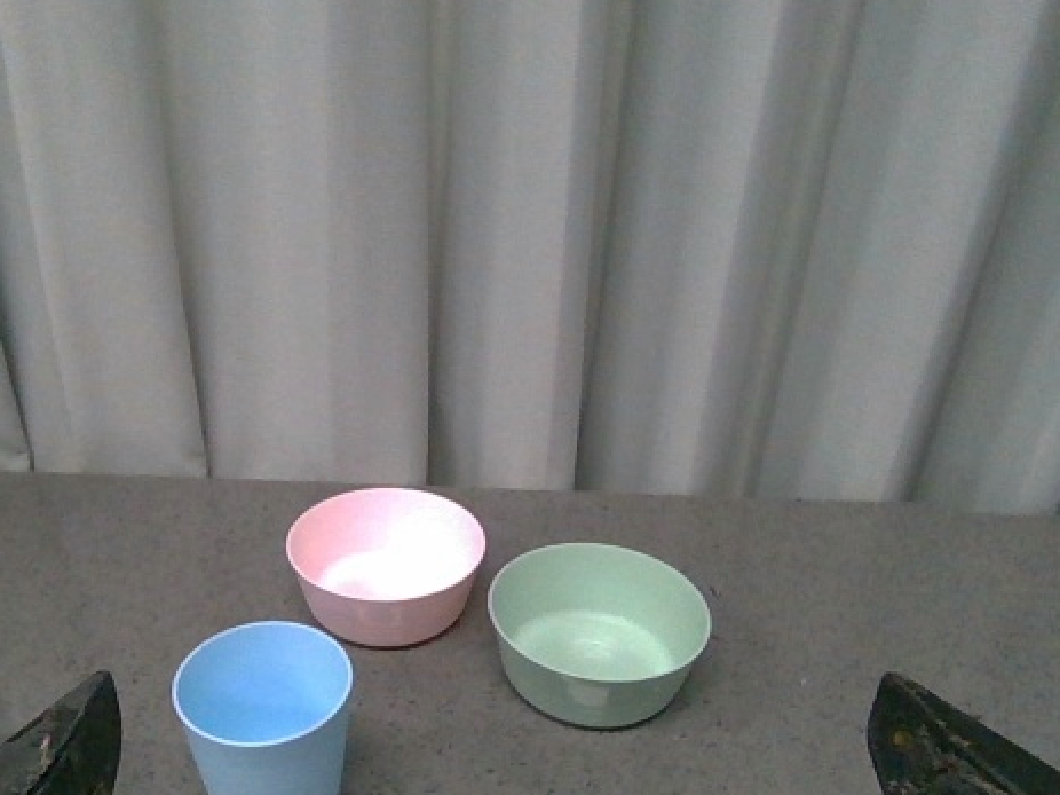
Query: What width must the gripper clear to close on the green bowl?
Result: That'd be about 0.116 metres.
